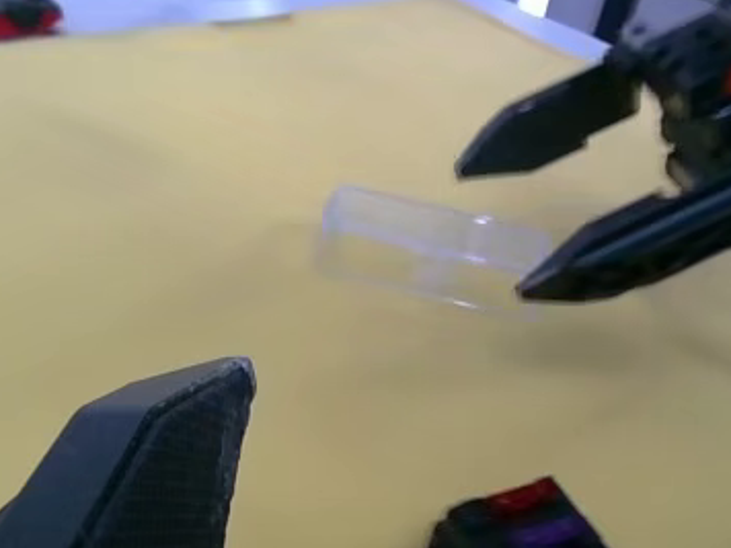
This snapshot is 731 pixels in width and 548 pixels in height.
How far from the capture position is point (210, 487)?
8.7cm

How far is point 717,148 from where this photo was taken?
25.5cm

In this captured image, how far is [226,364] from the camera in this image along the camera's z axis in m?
0.099

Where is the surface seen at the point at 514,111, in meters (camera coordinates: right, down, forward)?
(0.057, -0.061, 0.306)

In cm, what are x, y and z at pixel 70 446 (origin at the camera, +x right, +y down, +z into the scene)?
(-2.6, 1.5, 7.3)

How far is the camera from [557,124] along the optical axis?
0.307 metres

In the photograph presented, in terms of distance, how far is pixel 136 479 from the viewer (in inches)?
2.74

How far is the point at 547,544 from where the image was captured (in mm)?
194

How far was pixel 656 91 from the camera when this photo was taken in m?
0.280

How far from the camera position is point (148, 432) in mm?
74

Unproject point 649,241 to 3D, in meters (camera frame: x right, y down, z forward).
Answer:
(0.091, -0.011, 0.252)

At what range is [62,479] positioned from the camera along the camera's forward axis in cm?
6.9

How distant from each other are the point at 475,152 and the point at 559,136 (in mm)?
34
